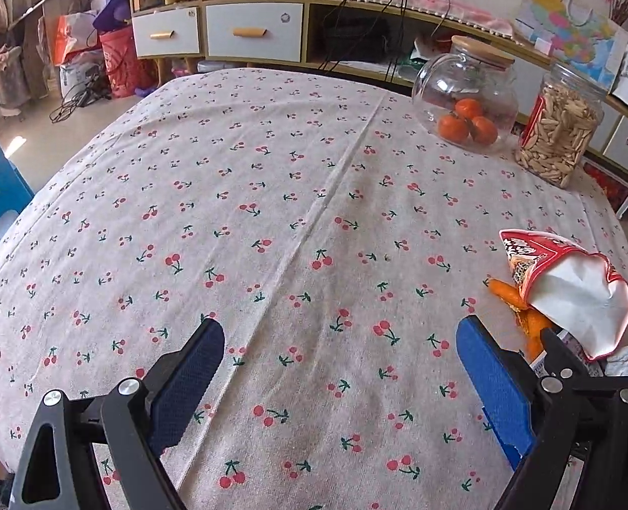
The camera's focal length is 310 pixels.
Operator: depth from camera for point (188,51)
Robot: Roughly 89.0 centimetres.
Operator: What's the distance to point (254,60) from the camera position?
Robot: Point (254,60) sits about 86.7 centimetres away.
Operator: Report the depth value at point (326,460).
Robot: I'd estimate 13.9 centimetres.
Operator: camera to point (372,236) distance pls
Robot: The camera is 23.8 centimetres from point (372,236).
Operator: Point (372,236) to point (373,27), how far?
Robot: About 82.6 centimetres, straight-line.
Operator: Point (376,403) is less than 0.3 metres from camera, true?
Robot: Yes
